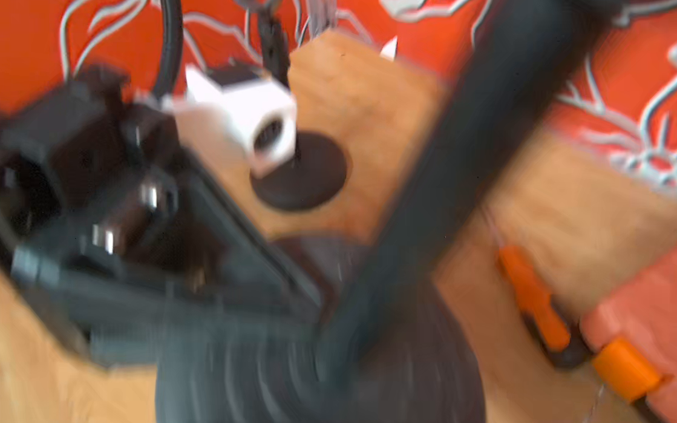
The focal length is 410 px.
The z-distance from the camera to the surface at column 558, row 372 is 13.2 inches.
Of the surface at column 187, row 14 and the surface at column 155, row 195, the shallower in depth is the surface at column 155, row 195.
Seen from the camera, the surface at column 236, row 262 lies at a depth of 5.6 inches.
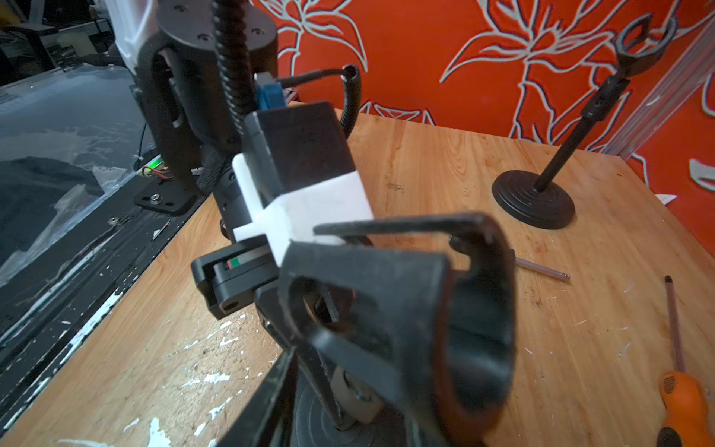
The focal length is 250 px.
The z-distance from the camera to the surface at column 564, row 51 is 18.5 inches.
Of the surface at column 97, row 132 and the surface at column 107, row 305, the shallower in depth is the surface at column 107, row 305.
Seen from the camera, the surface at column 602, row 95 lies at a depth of 11.3 inches.
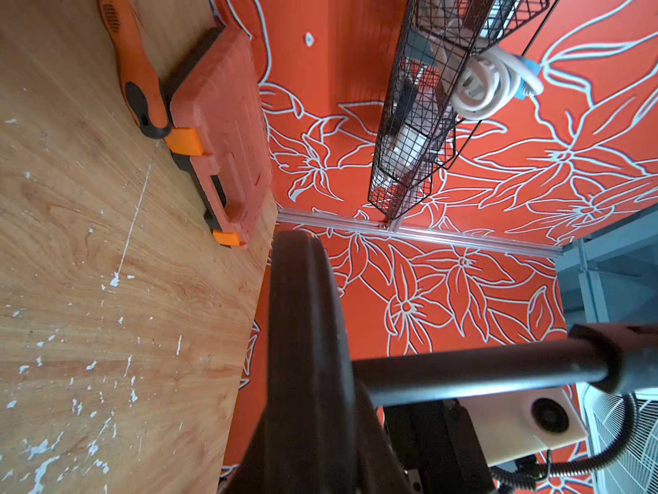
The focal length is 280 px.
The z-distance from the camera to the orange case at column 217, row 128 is 12.8 inches.
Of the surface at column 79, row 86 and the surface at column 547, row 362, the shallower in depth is the surface at column 547, row 362.
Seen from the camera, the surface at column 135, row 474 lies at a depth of 13.8 inches.
